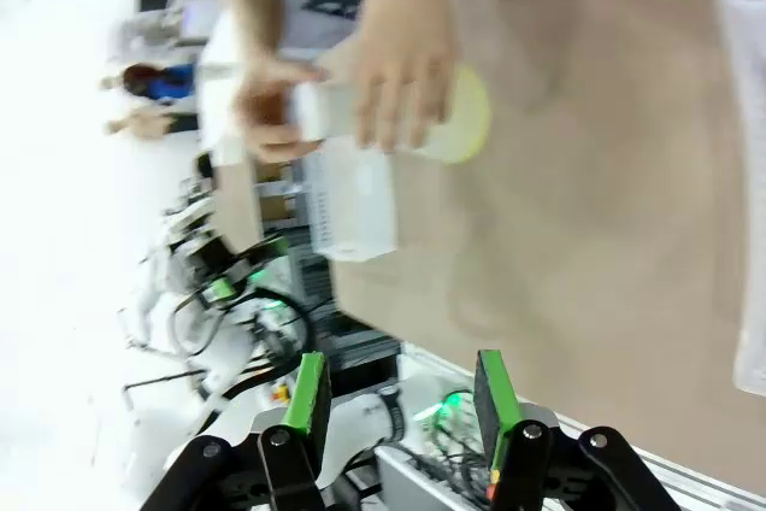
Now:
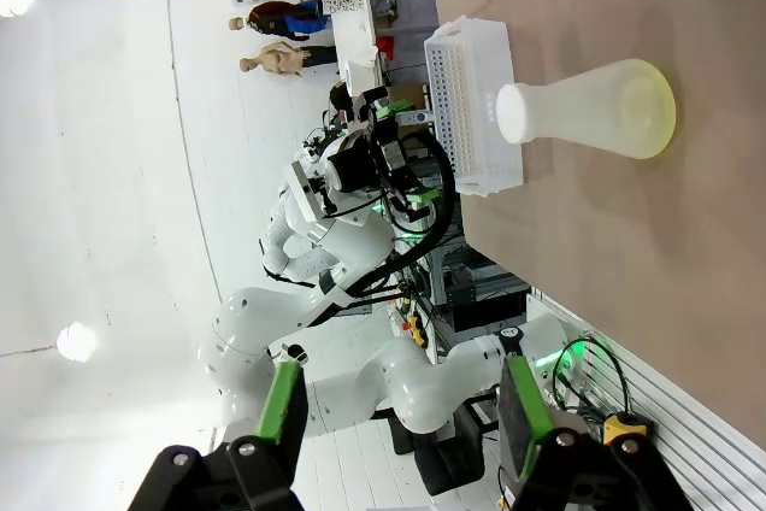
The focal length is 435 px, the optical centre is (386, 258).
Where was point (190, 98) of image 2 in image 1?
[56, 159]
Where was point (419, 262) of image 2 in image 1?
[286, 331]
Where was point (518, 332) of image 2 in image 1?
[396, 389]
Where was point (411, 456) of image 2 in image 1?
out of view
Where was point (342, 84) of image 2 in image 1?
[204, 155]
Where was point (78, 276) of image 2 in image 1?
out of view
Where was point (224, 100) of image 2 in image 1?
[88, 163]
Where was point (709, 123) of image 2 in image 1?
[574, 187]
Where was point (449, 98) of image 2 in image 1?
[324, 169]
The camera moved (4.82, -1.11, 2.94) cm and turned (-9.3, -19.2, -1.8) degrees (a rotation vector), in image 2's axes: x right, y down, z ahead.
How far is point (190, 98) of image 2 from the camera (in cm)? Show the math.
Same point in image 1: (56, 159)
Lens distortion: too large to triangulate
Depth ≈ 365.6 cm
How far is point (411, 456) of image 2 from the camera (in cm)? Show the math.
Same point in image 1: out of view, so can't triangulate
Depth ≈ 304.8 cm
